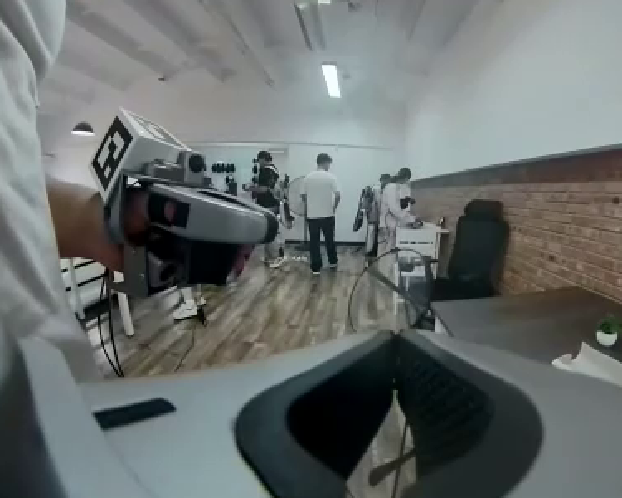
distance from camera to the point at column 442, row 236?
~2.8 metres.

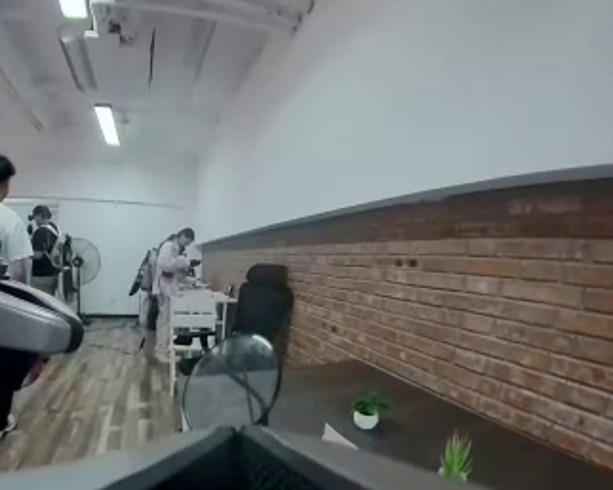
distance from camera to the point at column 98, row 134?
~4.2 metres.

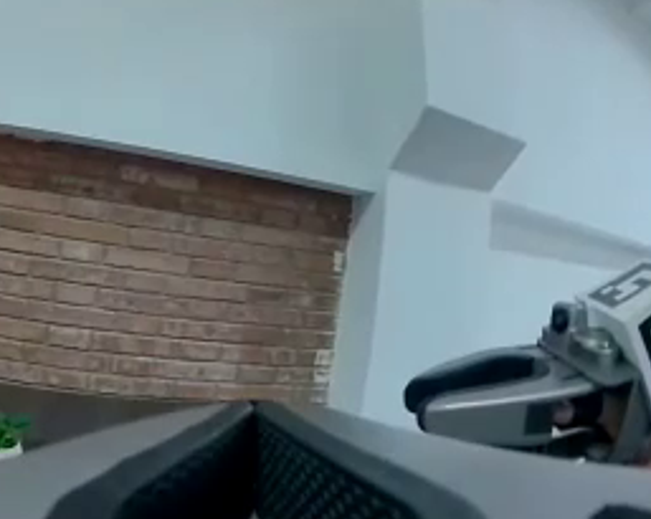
distance from camera to the point at column 439, row 11?
~1.0 metres.

